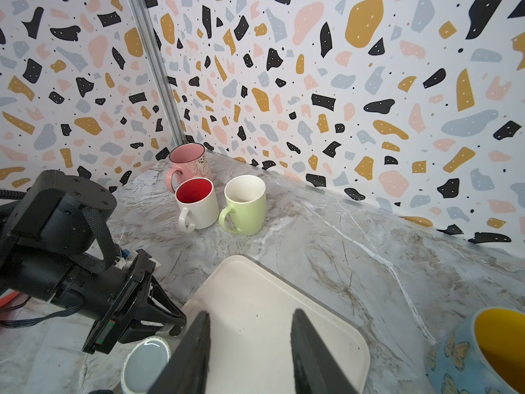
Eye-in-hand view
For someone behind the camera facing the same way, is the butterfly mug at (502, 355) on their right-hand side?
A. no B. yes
B. yes

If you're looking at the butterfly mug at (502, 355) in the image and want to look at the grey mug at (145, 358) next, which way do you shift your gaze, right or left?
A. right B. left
B. left

